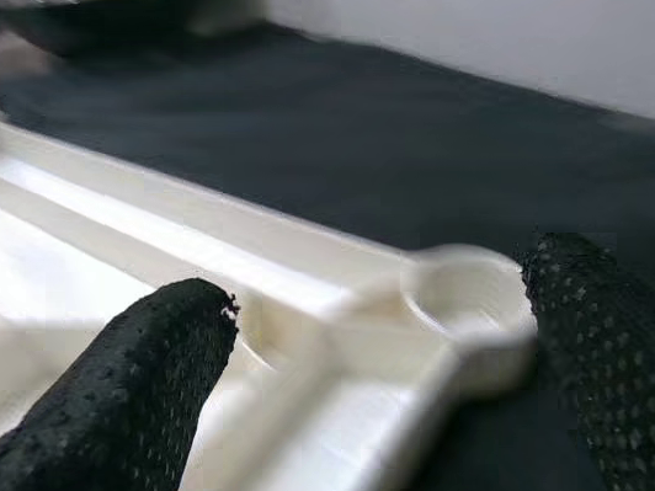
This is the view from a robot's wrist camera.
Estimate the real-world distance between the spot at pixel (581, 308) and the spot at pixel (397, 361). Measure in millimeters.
Best guess: 124 millimeters.
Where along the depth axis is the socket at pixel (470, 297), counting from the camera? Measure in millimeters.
Its depth is about 214 millimeters.
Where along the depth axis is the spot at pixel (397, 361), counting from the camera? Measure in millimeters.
196 millimeters, roughly.
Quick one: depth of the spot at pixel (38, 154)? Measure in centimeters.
It's 41.6 centimeters away.
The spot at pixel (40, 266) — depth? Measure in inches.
Approximately 12.1 inches.
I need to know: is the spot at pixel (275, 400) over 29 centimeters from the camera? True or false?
False
